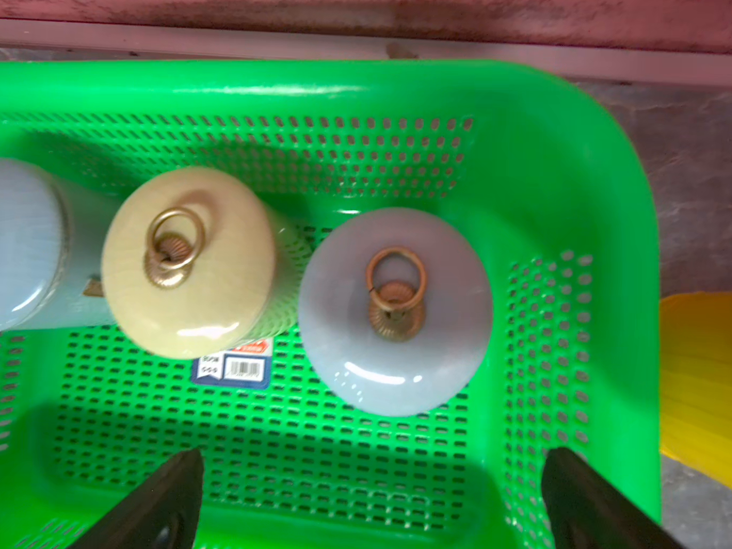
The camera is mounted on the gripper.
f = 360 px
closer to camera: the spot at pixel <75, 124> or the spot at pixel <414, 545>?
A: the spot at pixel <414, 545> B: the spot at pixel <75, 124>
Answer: B
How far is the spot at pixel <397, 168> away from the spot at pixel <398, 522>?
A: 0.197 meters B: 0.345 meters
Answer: A
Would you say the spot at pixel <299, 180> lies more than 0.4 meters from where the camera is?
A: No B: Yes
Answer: A
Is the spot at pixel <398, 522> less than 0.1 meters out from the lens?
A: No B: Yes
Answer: A
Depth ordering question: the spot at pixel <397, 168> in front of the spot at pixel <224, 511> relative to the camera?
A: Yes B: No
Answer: A
